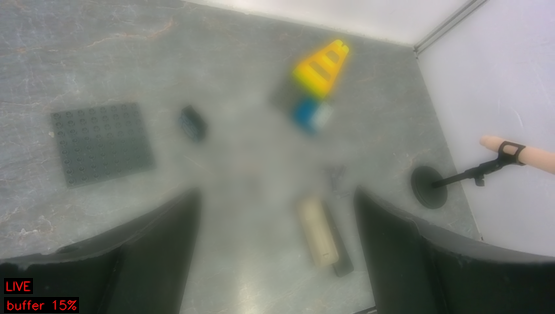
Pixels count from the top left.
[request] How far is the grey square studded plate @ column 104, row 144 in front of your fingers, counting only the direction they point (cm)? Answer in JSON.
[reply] {"estimate_cm": 23.3}
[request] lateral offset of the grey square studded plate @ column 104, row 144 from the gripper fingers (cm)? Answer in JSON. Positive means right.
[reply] {"right_cm": -28.8}
